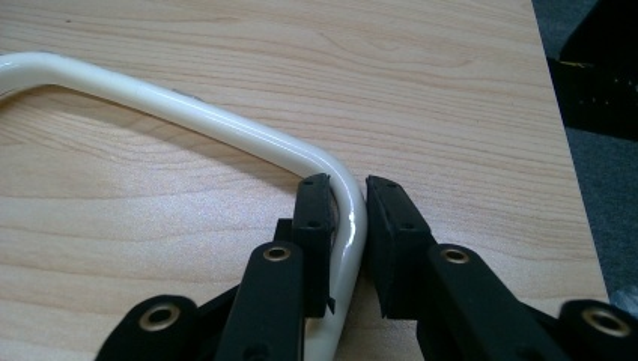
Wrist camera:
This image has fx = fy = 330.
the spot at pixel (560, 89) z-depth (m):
1.097
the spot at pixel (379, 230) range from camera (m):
0.082
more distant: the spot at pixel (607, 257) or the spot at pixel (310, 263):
spot at pixel (607, 257)
